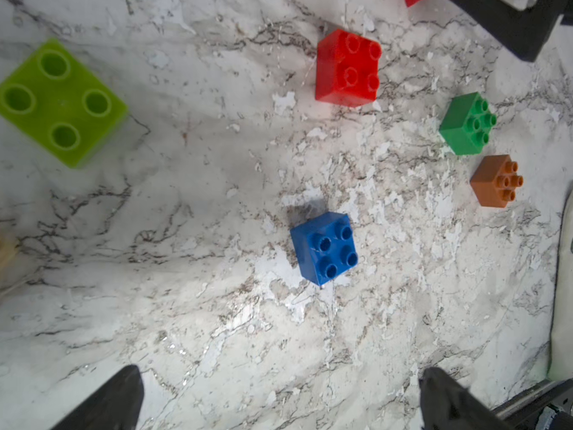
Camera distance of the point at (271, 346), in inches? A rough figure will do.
About 7 inches.
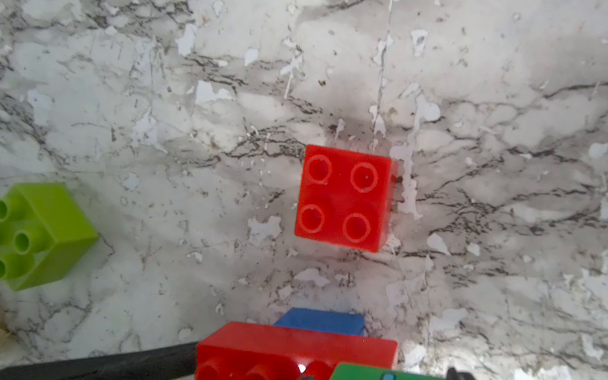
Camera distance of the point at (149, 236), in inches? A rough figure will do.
About 7 inches.
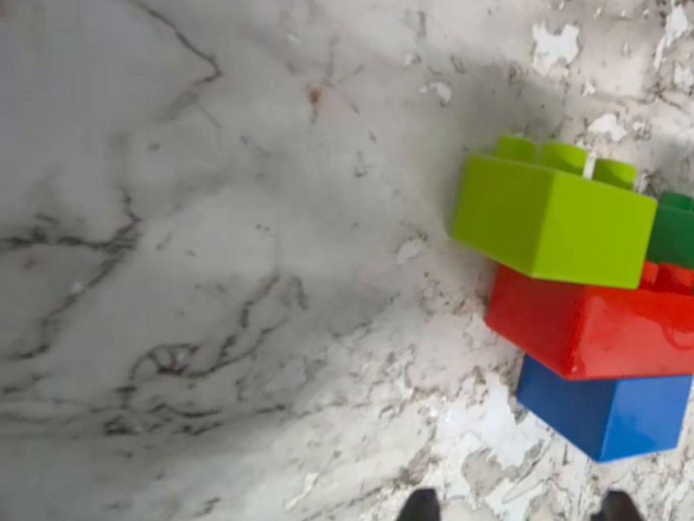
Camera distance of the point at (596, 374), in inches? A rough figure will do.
About 4 inches.
